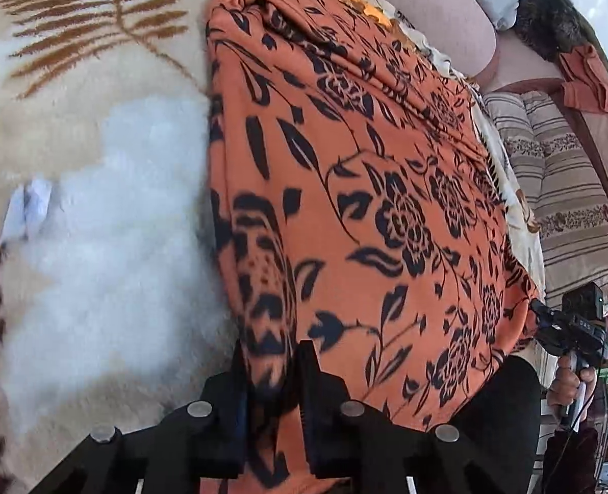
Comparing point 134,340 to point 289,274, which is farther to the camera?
point 289,274

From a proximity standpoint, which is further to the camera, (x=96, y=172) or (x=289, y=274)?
(x=289, y=274)

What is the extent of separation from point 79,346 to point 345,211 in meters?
0.136

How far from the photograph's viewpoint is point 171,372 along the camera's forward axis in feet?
0.319

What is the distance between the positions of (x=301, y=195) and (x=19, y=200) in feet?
0.384

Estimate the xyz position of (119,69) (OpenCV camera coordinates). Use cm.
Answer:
(-6.8, -7.0, 9.0)

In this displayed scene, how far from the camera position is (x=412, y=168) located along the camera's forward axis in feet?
0.796

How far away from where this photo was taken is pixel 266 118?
0.131 metres

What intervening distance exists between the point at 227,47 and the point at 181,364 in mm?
149

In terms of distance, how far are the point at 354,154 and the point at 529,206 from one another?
0.746 m

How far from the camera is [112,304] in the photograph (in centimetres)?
8.7

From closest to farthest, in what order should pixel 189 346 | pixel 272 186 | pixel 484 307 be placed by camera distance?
1. pixel 189 346
2. pixel 272 186
3. pixel 484 307

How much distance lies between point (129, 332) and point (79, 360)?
2.1cm

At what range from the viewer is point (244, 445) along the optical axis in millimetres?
66

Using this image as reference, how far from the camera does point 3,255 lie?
6.6cm

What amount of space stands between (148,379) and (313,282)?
0.264ft

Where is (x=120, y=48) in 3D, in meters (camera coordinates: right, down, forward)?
(-0.073, -0.085, 0.094)

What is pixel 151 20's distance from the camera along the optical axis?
0.119 metres

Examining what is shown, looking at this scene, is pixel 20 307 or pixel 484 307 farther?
pixel 484 307

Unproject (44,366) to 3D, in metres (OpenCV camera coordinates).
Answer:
(-0.083, 0.037, 0.069)

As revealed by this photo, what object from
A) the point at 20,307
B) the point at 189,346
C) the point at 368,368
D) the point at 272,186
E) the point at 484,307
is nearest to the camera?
the point at 20,307

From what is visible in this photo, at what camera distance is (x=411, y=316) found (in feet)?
0.620

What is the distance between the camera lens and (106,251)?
86 mm
